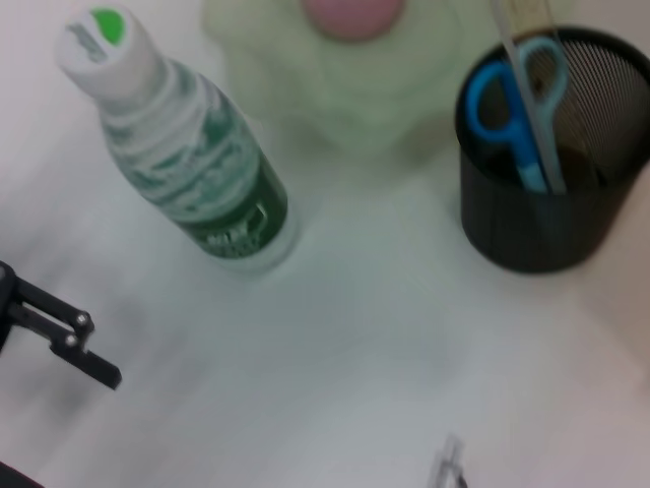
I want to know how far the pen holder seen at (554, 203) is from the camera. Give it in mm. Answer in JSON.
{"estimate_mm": 255}
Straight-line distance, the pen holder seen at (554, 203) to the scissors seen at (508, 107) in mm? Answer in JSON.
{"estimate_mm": 53}
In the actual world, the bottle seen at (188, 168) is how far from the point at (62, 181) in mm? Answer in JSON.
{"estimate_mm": 200}
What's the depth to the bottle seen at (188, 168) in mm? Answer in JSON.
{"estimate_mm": 265}
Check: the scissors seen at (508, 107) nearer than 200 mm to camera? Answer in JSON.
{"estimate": false}
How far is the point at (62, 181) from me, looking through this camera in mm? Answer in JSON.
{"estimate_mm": 423}
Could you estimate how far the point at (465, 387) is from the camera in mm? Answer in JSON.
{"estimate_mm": 316}
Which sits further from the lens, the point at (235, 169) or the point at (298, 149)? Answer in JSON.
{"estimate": "point at (298, 149)"}
